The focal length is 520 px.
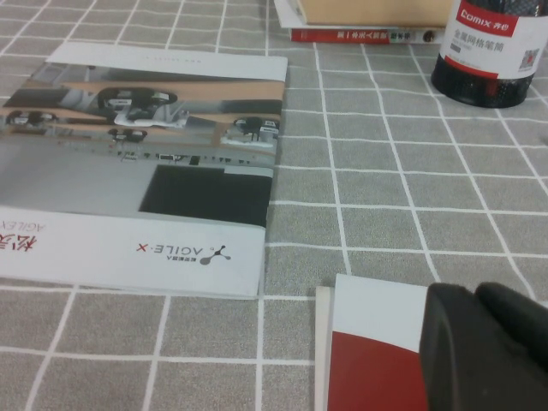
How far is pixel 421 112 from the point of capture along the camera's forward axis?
16.86 inches

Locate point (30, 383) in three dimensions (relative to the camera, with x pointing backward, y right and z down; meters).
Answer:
(-0.232, -0.106, 0.076)

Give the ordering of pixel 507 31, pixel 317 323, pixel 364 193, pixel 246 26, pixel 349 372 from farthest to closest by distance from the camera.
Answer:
pixel 246 26 > pixel 507 31 > pixel 364 193 > pixel 317 323 > pixel 349 372

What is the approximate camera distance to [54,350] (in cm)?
24.5

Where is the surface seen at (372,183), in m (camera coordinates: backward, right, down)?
(-0.353, 0.070, -0.020)

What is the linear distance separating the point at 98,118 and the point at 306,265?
21.0cm

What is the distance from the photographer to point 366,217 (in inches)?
12.84

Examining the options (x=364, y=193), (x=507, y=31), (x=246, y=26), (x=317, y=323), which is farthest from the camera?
(x=246, y=26)

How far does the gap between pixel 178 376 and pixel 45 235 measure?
0.405ft

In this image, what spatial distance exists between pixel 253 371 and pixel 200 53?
0.343m

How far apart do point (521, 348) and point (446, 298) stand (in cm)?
2.1

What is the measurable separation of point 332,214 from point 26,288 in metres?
0.179

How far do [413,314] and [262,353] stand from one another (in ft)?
0.258

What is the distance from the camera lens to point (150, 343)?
249 mm

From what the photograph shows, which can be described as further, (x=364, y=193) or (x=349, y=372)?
(x=364, y=193)

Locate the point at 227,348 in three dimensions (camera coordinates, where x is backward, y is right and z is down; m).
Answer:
(-0.249, -0.020, 0.065)

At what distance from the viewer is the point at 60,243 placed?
0.296m

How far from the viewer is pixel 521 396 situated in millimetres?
69

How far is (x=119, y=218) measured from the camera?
313 millimetres

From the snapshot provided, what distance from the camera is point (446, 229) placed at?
1.050ft

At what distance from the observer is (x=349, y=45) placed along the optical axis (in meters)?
0.524

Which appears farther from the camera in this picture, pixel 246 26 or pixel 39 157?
pixel 246 26

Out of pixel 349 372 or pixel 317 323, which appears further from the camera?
pixel 317 323
